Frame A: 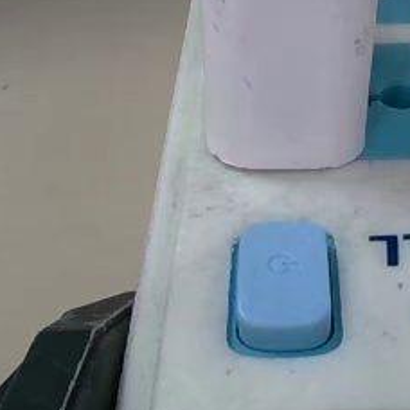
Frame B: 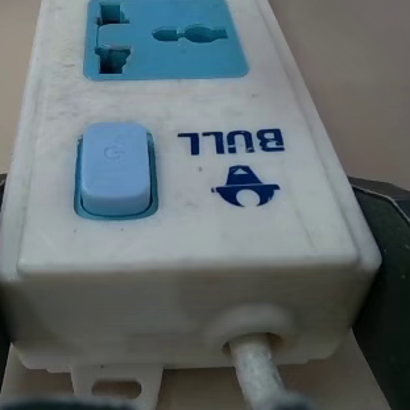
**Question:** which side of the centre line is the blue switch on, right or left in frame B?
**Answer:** left

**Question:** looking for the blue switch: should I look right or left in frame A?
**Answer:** right

